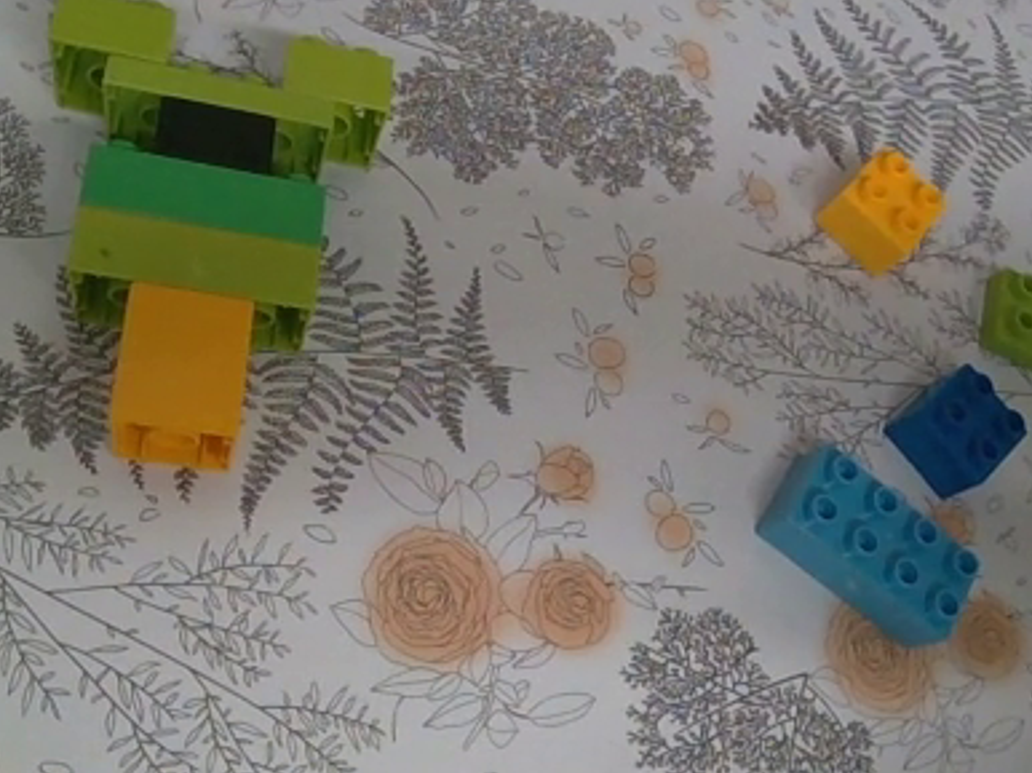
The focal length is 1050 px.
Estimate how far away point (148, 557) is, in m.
0.278
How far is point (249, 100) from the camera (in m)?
0.294
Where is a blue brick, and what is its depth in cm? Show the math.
Position in the image: (838, 522)
Edge pixels: (783, 480), (959, 615)
Apparent span = √((959 − 783)² + (615 − 480)²) = 222 px
Real span ≈ 6.7 cm
Distance from the camera = focal length × real span ÷ apparent span = 1050 × 6.7 ÷ 222 = 31.7 cm
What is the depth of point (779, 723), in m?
0.313
